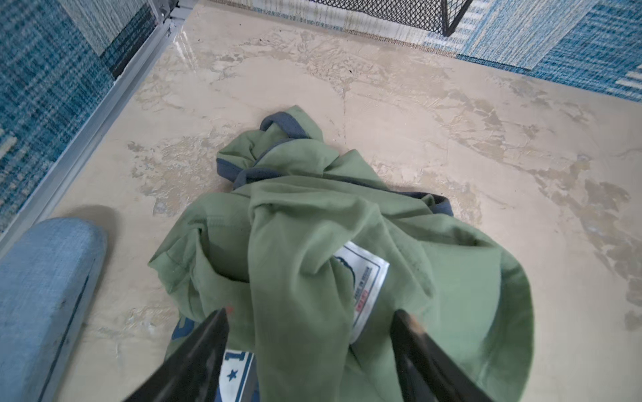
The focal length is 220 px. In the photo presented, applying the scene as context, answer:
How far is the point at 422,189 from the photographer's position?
259 millimetres

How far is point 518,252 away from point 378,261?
9.27 inches

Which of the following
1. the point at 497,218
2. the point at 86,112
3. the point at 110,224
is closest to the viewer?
the point at 110,224

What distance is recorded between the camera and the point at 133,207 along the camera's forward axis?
0.719 ft

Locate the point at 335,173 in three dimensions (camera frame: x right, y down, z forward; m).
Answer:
(0.024, -0.018, 0.203)

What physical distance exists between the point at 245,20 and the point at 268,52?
78 mm

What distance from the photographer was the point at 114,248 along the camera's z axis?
203 mm

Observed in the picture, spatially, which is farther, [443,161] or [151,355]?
[443,161]

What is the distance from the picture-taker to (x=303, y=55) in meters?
0.333

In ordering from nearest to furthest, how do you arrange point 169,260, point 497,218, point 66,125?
1. point 169,260
2. point 497,218
3. point 66,125

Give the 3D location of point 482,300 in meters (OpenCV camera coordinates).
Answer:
(0.106, 0.060, 0.136)

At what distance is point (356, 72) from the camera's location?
1.082 ft

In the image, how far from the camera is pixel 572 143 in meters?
0.313

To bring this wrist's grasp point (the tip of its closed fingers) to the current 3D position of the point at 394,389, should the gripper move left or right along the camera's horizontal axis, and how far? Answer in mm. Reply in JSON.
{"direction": "right", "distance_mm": 37}

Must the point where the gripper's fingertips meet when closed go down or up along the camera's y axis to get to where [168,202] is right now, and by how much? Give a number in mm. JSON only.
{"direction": "up", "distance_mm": 43}

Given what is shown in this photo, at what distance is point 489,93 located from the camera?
339mm

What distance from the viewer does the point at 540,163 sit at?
11.55 inches

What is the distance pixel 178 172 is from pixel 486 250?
27.3 cm

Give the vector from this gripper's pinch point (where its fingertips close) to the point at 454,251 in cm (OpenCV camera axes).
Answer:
(8.7, -1.9, 3.8)

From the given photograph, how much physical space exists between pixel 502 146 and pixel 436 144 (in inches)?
3.70

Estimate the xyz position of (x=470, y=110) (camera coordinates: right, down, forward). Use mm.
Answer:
(232, -112, 321)

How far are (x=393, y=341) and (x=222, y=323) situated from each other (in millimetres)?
71

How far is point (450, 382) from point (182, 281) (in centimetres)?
17.3

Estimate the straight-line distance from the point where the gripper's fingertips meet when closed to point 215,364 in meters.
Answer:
0.036

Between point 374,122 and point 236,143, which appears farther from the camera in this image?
point 374,122

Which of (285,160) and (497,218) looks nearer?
(285,160)

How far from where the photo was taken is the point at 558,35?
0.346m
